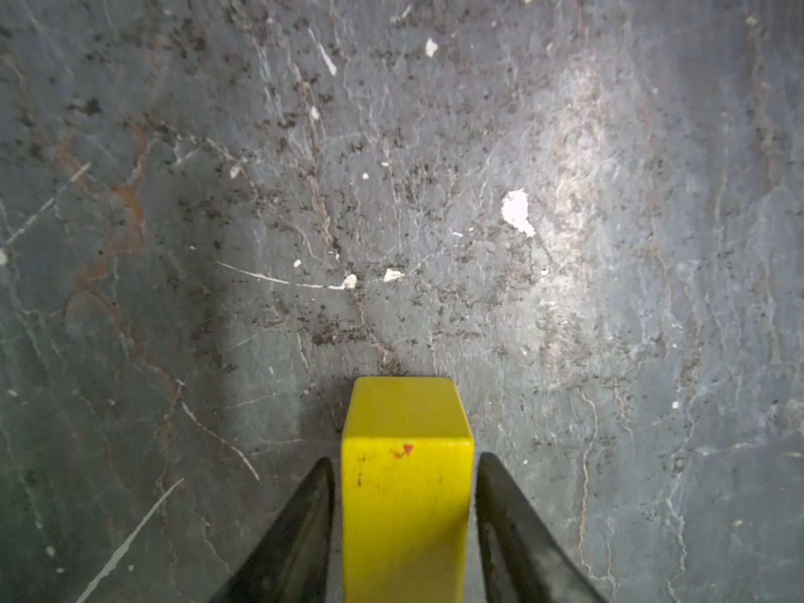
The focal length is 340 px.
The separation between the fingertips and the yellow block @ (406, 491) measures 24 mm.
